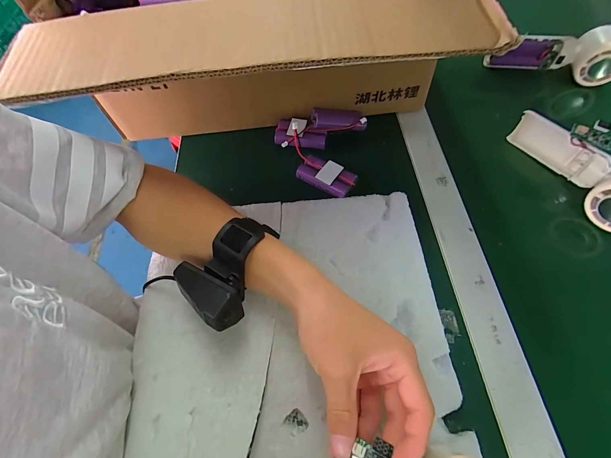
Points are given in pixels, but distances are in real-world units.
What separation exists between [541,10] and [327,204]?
0.743 meters

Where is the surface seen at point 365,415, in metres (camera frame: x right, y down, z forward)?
(0.043, 0.136, 0.217)

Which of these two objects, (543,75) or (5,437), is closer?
(5,437)

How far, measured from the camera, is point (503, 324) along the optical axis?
272mm

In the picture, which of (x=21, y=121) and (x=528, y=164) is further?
(x=528, y=164)

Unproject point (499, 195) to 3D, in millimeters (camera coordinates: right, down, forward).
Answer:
(272, -47, 420)

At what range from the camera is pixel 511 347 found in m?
0.263

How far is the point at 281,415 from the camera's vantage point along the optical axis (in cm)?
24.2

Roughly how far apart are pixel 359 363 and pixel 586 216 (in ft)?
1.040

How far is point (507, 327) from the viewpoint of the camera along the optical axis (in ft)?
0.887

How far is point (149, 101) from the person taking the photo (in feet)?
1.162

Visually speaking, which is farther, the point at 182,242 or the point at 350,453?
the point at 182,242

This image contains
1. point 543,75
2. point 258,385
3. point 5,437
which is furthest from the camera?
point 543,75

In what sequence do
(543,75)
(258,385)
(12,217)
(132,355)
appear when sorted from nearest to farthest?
(12,217) → (258,385) → (132,355) → (543,75)

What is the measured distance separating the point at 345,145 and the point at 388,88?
8.5cm

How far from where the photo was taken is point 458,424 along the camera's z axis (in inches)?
9.35

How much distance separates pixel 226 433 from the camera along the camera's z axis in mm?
221

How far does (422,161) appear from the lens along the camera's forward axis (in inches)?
14.58

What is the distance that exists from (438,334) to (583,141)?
262 mm

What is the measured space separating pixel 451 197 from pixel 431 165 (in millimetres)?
50

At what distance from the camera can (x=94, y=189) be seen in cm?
24.4

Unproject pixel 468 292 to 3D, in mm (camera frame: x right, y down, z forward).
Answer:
(159, 62, 291)

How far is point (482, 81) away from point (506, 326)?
15.59 inches
